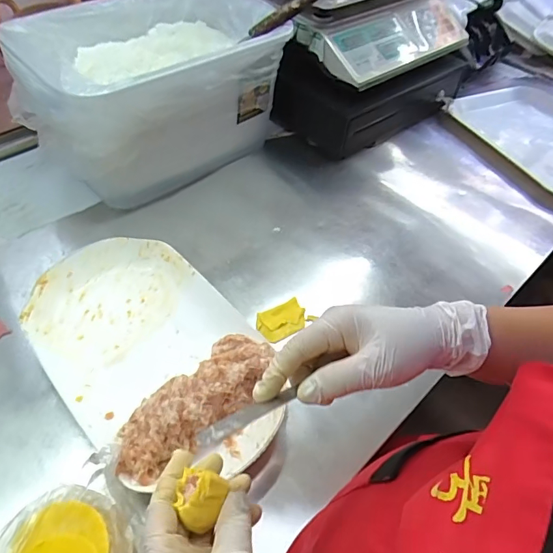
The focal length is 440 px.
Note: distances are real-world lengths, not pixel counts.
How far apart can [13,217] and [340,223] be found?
0.508m

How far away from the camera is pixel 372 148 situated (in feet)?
2.829

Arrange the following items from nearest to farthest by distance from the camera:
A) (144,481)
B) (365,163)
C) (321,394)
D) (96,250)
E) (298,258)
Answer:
(321,394) < (144,481) < (96,250) < (298,258) < (365,163)

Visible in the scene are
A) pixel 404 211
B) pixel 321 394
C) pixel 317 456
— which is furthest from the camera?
pixel 404 211

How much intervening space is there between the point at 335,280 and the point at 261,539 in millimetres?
336

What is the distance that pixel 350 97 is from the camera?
0.743 metres

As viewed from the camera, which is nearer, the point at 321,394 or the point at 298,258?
the point at 321,394

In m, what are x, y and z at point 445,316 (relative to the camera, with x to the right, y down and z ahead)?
(0.124, 0.029, 0.329)

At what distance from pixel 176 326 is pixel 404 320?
0.314 m

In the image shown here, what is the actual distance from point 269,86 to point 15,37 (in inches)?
14.89

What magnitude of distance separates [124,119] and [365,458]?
49.6 centimetres

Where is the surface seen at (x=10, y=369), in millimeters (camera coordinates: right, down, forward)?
(-302, 106, 502)

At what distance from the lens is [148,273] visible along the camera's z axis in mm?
595

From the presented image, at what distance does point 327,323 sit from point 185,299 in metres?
0.291

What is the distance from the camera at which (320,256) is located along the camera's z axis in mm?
658

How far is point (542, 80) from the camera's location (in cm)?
112.4

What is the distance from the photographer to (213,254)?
2.087ft

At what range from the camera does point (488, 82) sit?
1.094m

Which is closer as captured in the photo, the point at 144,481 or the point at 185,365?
the point at 144,481

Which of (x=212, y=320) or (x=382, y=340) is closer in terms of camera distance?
(x=382, y=340)

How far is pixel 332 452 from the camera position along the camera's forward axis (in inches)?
18.55

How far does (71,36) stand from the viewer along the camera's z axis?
69.6 centimetres

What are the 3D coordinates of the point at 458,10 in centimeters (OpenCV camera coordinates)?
(42.3, -61.8, 101.4)
